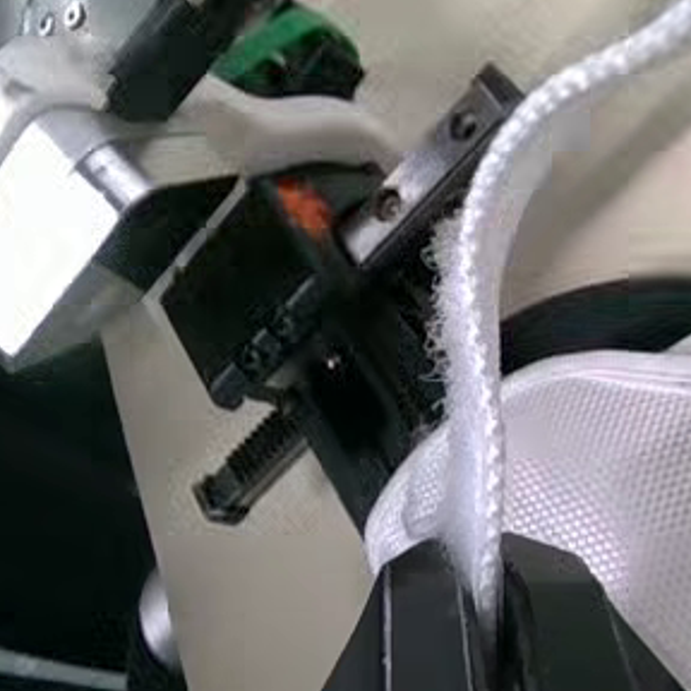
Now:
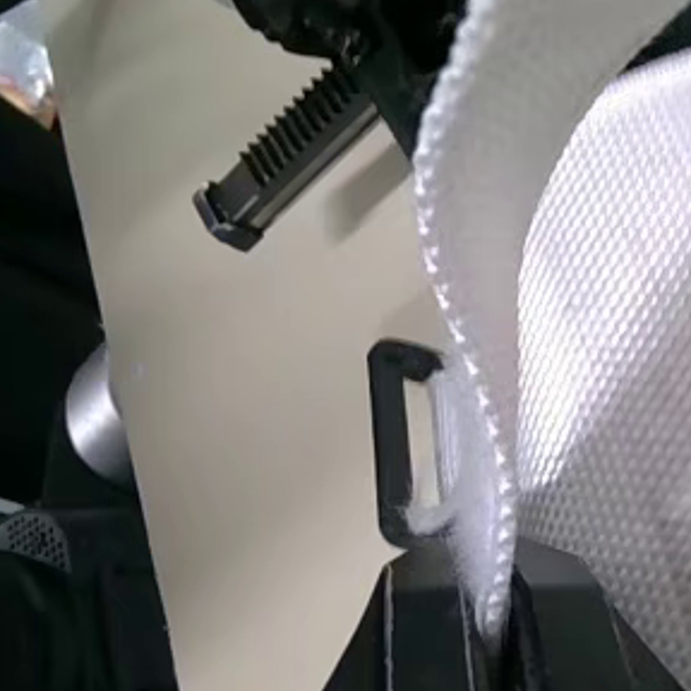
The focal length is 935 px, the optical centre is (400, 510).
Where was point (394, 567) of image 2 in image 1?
on the gripper
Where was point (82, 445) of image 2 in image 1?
[155, 642]
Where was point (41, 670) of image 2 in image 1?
out of view
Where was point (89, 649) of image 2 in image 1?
out of view
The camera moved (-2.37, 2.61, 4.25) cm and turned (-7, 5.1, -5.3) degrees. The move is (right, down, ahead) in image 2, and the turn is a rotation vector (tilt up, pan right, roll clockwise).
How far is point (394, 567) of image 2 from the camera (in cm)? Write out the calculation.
Match in image 1: it moves with the camera, so can't triangulate
Estimated depth ≈ 8.0 cm
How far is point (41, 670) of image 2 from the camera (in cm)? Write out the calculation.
Match in image 1: out of view, so can't triangulate
Estimated depth ≈ 30.8 cm
